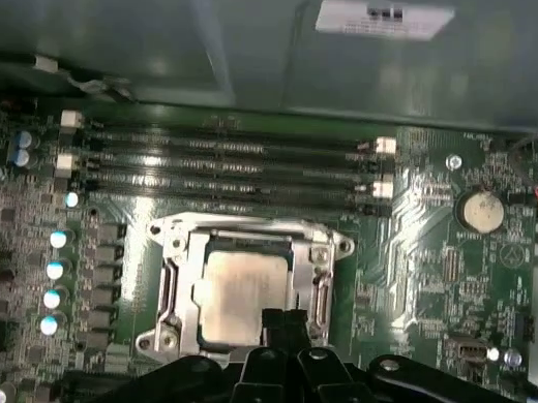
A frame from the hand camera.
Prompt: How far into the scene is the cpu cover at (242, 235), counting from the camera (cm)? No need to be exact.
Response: Approximately 20 centimetres.

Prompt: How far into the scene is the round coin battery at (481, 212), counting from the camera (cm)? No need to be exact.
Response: Approximately 20 centimetres.

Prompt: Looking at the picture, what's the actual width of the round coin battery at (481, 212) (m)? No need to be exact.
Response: Approximately 0.02 metres.

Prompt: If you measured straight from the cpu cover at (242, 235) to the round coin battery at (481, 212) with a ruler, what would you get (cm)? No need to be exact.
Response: Approximately 12 centimetres.

